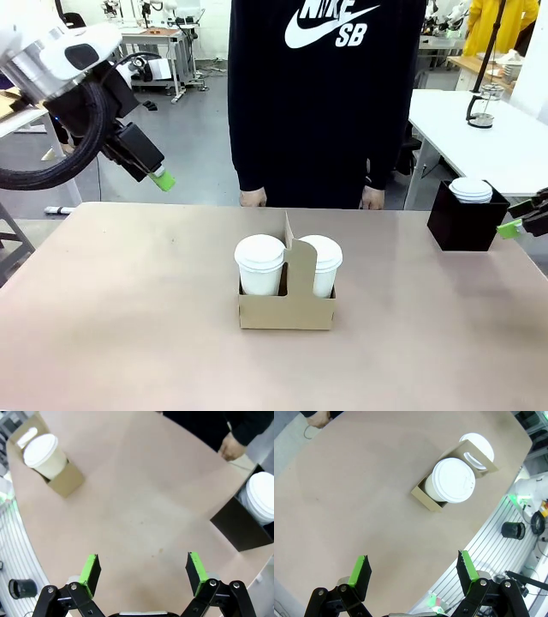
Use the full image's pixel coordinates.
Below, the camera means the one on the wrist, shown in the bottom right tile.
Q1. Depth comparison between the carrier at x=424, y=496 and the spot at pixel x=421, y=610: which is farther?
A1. spot at pixel x=421, y=610

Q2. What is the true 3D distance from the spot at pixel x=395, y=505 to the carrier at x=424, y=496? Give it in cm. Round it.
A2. 9

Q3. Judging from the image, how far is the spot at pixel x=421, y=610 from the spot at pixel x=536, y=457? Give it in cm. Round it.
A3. 241

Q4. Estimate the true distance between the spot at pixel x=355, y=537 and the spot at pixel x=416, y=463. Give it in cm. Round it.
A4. 28

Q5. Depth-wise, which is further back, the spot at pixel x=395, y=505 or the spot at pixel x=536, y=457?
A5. spot at pixel x=536, y=457

